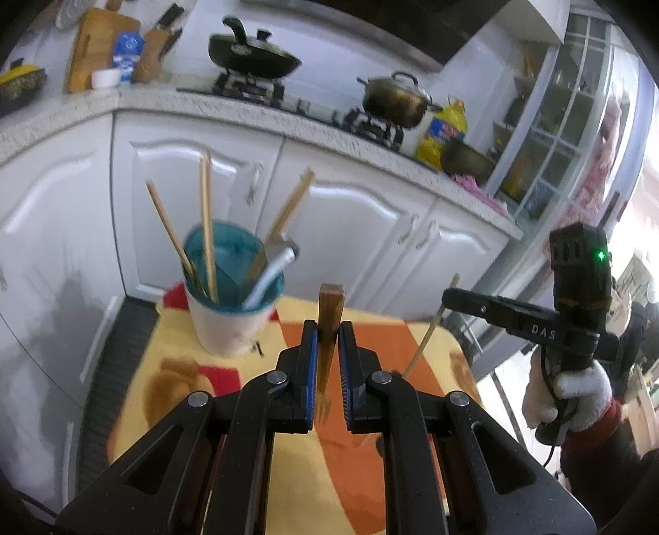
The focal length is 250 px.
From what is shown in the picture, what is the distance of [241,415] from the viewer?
6.1cm

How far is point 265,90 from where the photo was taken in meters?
0.662

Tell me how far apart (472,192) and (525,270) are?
17.55 inches

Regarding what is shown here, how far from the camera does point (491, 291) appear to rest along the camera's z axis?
0.916 metres

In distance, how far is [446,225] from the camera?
73.0 centimetres

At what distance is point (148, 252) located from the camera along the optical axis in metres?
0.641

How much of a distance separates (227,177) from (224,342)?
0.422 meters

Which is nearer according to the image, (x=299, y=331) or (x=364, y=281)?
(x=299, y=331)

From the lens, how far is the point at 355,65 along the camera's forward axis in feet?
2.678

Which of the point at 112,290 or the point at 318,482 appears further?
the point at 112,290

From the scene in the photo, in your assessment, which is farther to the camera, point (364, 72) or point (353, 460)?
point (364, 72)

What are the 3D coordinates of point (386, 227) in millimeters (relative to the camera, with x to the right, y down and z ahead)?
(172, -119, 707)

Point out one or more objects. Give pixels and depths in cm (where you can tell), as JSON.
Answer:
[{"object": "dark wooden fork", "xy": [329, 329], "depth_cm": 11.7}, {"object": "metal pot", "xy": [393, 98], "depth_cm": 65.1}, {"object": "white-handled utensil", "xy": [271, 271], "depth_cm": 29.6}, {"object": "small table", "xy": [391, 341], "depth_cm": 45.1}, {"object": "black wok", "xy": [253, 54]}, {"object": "white cup", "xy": [231, 324], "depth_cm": 24.9}]

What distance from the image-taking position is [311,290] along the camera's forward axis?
833 mm

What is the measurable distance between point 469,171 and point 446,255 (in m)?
0.340

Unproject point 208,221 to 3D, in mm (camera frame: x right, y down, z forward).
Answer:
(-137, -56, 271)

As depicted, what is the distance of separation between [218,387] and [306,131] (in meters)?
0.498

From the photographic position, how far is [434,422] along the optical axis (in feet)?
0.205
